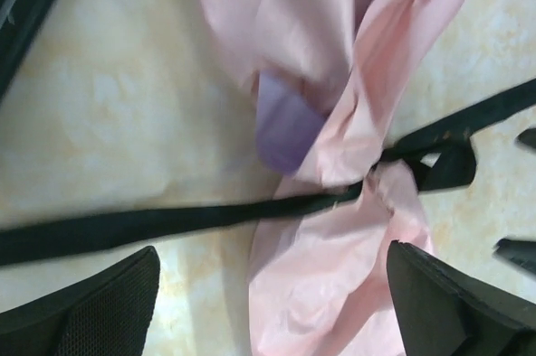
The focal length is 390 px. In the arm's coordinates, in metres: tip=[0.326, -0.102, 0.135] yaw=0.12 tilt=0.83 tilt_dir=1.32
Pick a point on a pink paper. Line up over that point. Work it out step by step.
Pink paper: pixel (339, 37)
Spot straight below the gripper: (214, 215)
Error right in the image ≈ 0.038 m
Error up in the image ≈ 0.090 m
Image right, in the arm's axes = (cos(yaw), sin(yaw)) = (cos(0.12), sin(0.12)) = (0.993, 0.120)
Image up, in the arm's axes = (-sin(yaw), cos(yaw)) = (-0.120, 0.993)
Move = error right * image right + error up * image up = 0.038 * (0.993, 0.120) + 0.090 * (-0.120, 0.993) = (0.027, 0.094) m
Target = tip + move = (0.326, -0.102) + (0.027, 0.094) = (0.353, -0.008) m
Distance to move = sqrt(0.027^2 + 0.094^2) = 0.098 m
Lined up already (within 0.02 m)? 0.098 >= 0.02, so no
